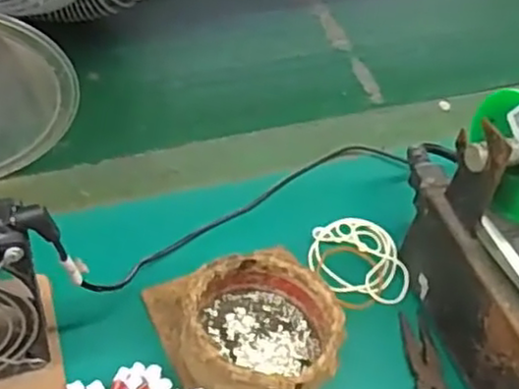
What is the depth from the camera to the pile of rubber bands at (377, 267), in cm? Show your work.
Edges: (307, 264), (405, 265)
True span parallel to the image plane ≈ 6.3 cm
Span in the image = sqrt((405 - 307)^2 + (265 - 264)^2) = 98 px
Focal length ≈ 680 px
Distance from the camera = focal length * true span / span in the image = 680 * 6.3 / 98 = 43.7 cm
